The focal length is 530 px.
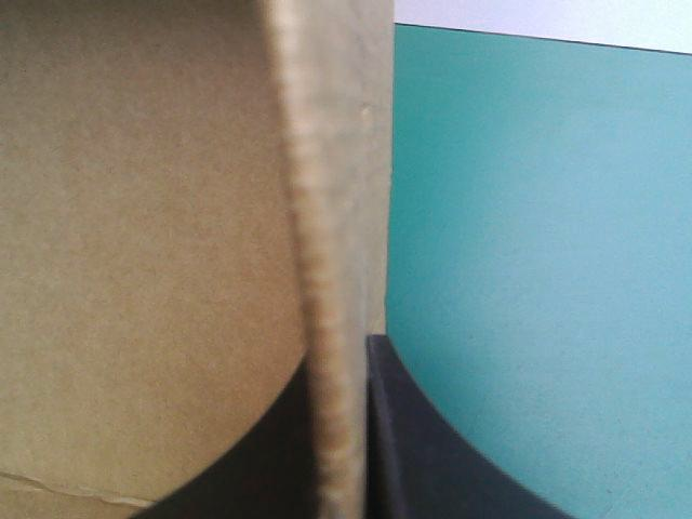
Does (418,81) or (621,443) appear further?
(418,81)

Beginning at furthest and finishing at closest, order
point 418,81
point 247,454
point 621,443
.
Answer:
point 418,81 → point 621,443 → point 247,454

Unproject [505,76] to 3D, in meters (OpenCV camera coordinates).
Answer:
(0.122, -0.120, 0.407)

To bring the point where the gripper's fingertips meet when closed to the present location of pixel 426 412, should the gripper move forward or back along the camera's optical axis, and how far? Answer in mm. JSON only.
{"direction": "back", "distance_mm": 35}

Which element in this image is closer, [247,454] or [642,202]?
[247,454]

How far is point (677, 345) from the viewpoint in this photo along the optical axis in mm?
315

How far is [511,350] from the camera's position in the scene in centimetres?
33.8

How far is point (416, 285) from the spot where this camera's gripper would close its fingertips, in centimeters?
25.1

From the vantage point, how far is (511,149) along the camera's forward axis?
0.386 meters

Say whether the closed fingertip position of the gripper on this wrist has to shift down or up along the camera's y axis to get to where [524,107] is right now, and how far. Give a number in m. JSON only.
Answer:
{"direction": "up", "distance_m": 0.125}

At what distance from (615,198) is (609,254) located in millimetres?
40

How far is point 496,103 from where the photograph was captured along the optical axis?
1.318 feet

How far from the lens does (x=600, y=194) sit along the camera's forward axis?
35.8 centimetres

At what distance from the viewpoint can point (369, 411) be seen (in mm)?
95

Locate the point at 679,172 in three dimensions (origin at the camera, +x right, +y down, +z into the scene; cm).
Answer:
(21.7, -4.0, 35.0)

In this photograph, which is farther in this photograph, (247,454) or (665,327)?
(665,327)

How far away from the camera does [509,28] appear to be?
41.7 centimetres

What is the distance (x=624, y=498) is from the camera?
29.7 cm

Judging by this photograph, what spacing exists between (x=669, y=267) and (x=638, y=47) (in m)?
0.163

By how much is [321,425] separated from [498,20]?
0.411 meters

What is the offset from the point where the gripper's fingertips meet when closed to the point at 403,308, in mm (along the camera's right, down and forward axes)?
(39, 19, 243)

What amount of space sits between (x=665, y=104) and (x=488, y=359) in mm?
213

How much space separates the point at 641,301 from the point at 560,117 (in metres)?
0.139

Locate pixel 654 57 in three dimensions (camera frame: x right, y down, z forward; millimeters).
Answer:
(218, -125, 380)

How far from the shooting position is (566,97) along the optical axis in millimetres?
389

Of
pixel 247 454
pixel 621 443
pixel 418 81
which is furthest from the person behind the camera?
pixel 418 81

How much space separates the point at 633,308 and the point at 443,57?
23.2 cm
